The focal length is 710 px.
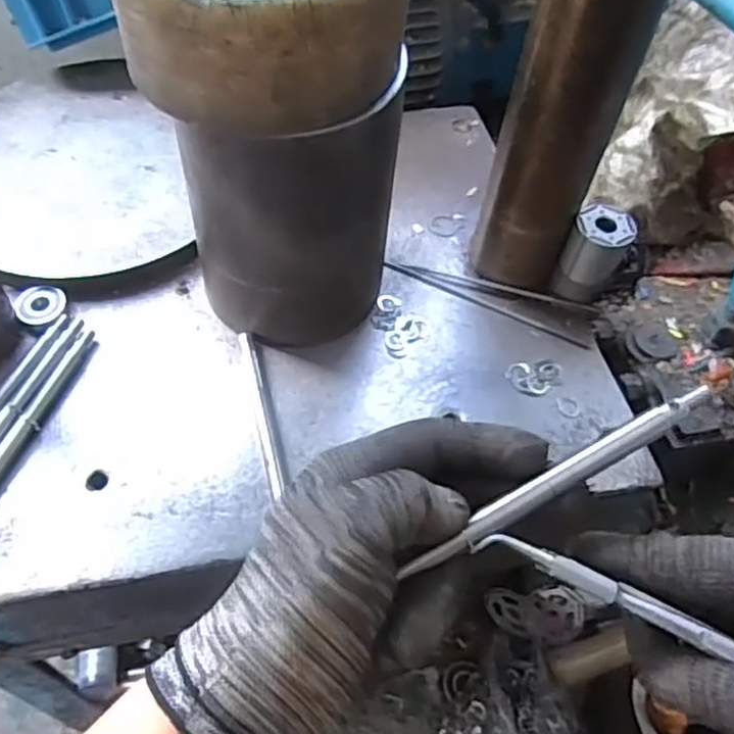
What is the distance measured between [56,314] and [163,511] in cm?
17.2

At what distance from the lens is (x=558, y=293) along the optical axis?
520 mm

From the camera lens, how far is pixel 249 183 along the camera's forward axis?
364mm

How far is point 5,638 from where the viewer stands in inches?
17.40

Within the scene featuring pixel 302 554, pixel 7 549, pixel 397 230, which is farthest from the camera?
pixel 397 230

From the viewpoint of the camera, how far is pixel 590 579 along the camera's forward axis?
293mm

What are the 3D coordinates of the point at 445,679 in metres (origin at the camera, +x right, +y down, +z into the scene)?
(0.081, 0.332, 0.787)

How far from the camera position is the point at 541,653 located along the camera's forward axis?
0.73 meters

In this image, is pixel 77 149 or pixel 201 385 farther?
pixel 77 149

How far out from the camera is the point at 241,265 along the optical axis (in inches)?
16.97

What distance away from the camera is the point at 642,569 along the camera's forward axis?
11.67 inches

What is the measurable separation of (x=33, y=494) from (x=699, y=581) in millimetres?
356

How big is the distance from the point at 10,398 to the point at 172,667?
25.7cm

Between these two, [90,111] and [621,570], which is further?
[90,111]

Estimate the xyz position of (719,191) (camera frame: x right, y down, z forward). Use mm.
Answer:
(335, -170, 702)

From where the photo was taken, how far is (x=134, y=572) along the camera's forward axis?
40.2cm

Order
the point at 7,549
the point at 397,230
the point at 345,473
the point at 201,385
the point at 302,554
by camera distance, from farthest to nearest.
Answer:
1. the point at 397,230
2. the point at 201,385
3. the point at 7,549
4. the point at 345,473
5. the point at 302,554

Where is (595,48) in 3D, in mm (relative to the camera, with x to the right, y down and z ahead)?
(119, -167, 372)

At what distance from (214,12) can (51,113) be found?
1.215 feet

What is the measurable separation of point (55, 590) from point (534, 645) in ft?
1.64

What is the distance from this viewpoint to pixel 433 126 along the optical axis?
2.095 feet

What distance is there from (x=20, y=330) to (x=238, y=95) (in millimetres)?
262
